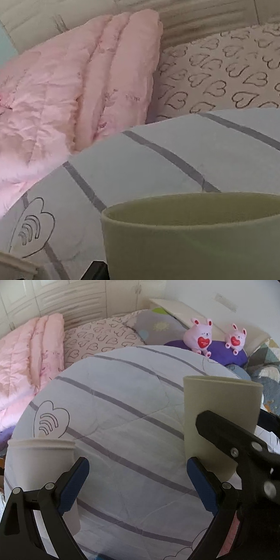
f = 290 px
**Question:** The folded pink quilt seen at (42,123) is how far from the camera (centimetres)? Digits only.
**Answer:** 78.3

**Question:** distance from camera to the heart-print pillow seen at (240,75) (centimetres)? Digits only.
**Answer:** 97.5

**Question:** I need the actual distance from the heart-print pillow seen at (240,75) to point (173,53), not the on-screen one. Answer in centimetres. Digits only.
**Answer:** 41.3

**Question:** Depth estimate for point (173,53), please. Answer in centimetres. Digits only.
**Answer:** 129.3

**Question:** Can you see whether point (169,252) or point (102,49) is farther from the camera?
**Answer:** point (102,49)

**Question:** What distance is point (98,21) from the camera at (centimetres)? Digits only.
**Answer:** 124.8

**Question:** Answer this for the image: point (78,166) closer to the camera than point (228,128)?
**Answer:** No

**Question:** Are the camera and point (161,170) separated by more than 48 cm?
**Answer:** No

